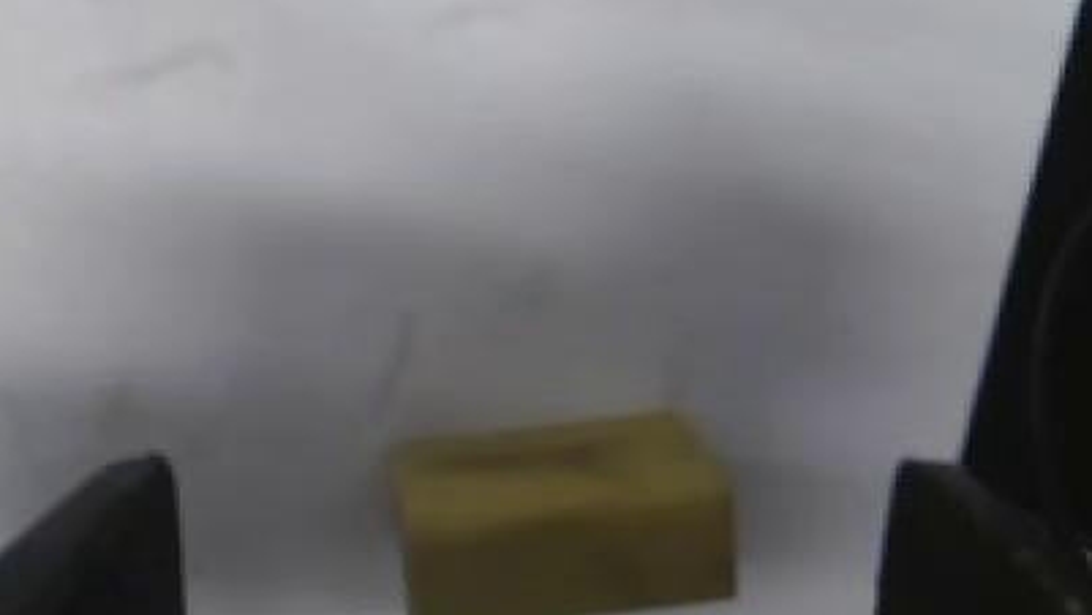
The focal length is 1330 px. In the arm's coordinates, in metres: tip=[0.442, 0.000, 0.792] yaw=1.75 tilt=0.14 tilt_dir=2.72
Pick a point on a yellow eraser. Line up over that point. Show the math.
Yellow eraser: at (562, 521)
Going straight down, the gripper lands at: (513, 492)
Error right in the picture ≈ 0.005 m
Error up in the picture ≈ -0.002 m
Picture right, in the arm's axes = (cos(yaw), sin(yaw)) = (cos(1.75), sin(1.75)) = (-0.178, 0.984)
Picture up, in the arm's axes = (-sin(yaw), cos(yaw)) = (-0.984, -0.178)
Move = error right × picture right + error up × picture up = 0.005 × (-0.178, 0.984) + (-0.002) × (-0.984, -0.178) = (0.001, 0.005) m
Goal = tip + move = (0.442, 0.000) + (0.001, 0.005) = (0.443, 0.005) m
Length of the move = √(0.001² + 0.005²) = 0.005 m
Lined up before the move (within 0.02 m)? 0.005 < 0.02, so yes
